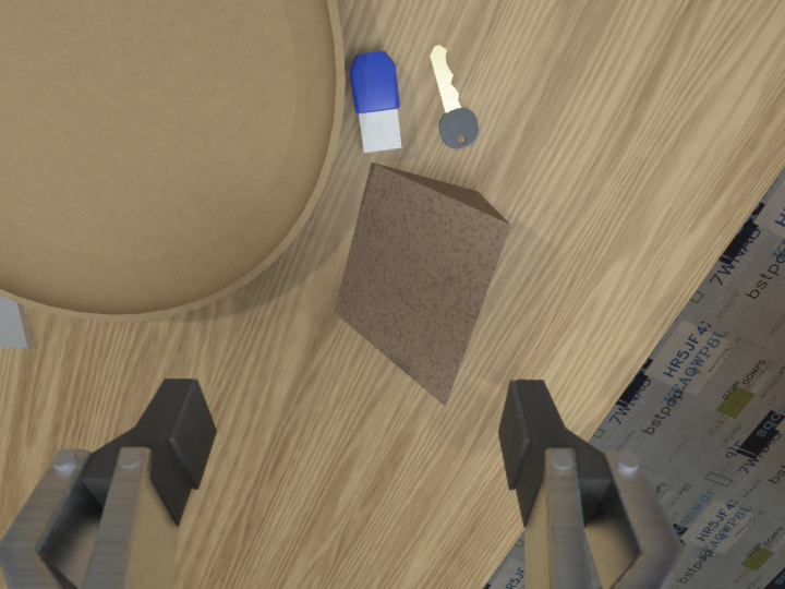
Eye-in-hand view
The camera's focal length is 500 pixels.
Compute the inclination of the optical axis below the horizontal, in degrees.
68 deg.
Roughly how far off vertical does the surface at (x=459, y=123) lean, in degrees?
90 deg.
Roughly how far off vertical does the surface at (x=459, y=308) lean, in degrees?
39 deg.
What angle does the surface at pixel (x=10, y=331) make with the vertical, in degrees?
90 deg.
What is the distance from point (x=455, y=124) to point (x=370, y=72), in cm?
5 cm.
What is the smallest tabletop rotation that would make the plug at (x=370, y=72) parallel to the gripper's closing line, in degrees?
83 deg.
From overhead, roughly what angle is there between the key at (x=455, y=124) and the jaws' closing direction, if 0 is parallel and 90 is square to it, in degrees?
71 deg.
